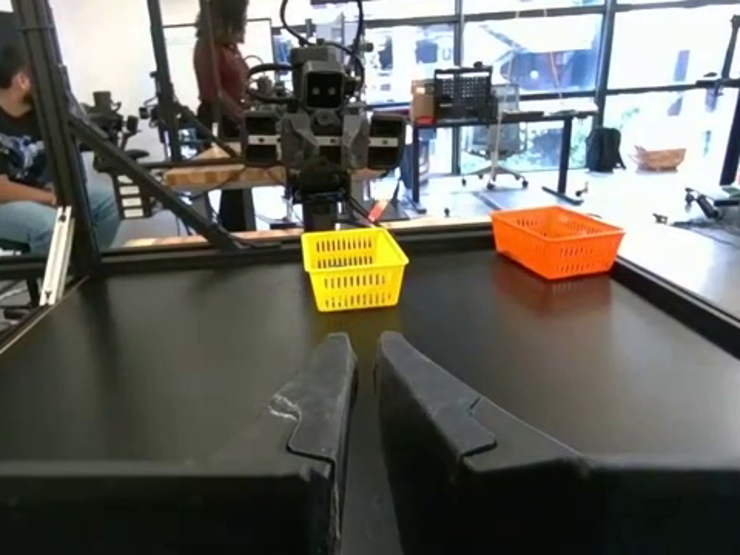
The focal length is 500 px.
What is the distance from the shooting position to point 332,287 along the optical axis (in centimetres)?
56.6

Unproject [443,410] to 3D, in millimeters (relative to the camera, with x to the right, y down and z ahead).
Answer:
(10, 19, 72)

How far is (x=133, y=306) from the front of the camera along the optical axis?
0.582m

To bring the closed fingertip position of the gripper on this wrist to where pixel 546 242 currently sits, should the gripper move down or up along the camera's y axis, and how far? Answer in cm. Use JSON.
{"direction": "up", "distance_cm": 6.1}

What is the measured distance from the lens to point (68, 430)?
1.197 ft

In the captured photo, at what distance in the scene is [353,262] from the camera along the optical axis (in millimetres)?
703

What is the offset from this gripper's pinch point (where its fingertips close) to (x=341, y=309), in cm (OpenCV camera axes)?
(-3.4, 1.7, 46.3)

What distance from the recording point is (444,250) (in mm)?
765

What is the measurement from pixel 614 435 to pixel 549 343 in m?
0.131

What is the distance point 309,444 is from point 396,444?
0.031m

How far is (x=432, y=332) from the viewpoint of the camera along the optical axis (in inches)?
20.22

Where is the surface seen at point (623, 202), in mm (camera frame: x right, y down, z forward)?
(1841, -546, 3824)

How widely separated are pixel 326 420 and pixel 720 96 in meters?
4.658

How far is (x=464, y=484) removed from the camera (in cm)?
6.2

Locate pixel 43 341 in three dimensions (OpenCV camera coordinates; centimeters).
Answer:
(-34.5, 6.8, 49.9)

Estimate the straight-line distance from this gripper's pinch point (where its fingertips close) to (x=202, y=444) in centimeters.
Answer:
29.3

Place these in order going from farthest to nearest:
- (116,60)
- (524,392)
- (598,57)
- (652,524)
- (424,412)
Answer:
(598,57), (116,60), (524,392), (424,412), (652,524)

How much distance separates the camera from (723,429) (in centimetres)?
38.0

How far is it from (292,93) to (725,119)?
13.921 feet

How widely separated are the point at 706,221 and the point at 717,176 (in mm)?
456

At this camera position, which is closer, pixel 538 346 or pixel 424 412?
pixel 424 412

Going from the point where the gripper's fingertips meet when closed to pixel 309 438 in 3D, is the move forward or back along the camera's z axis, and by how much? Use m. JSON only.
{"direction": "back", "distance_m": 0.047}

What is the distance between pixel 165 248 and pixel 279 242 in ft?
0.576

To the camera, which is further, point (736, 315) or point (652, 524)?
point (736, 315)

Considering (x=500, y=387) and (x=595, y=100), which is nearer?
(x=500, y=387)

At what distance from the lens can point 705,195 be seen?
12.267ft

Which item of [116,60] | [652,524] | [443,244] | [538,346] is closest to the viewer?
[652,524]
